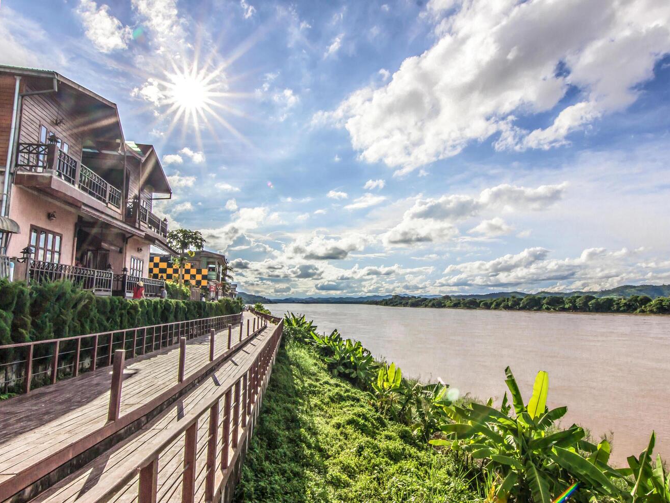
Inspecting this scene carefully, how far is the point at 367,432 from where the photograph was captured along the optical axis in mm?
8360

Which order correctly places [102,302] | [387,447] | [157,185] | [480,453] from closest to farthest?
[480,453] < [387,447] < [102,302] < [157,185]

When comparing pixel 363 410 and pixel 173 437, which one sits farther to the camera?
pixel 363 410

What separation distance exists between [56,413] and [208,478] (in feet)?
11.3

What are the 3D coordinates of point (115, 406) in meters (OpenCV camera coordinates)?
(-2.72, 1.91, 4.81)

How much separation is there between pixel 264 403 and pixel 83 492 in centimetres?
495

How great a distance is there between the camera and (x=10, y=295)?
20.8 ft

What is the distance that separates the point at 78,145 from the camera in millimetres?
14324

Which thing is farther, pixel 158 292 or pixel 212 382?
pixel 158 292

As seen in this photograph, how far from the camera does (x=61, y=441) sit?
416cm

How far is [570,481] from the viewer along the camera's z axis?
214 inches

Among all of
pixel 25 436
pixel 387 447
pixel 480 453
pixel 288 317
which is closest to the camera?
pixel 25 436

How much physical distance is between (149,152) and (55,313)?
14.7m

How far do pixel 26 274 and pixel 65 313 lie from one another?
9.02 ft

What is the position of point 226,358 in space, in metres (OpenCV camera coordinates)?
(-3.18, 3.14, 11.45)

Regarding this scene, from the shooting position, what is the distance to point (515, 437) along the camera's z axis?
5564 millimetres

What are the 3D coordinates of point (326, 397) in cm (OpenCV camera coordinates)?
(-22, 392, 1048)

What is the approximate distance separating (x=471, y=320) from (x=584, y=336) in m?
27.9

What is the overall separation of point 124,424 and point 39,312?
3.59 metres

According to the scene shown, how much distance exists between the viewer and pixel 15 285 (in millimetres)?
6492

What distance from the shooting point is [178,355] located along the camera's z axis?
11.2 meters

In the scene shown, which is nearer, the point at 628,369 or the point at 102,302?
the point at 102,302

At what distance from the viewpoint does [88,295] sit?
8418mm
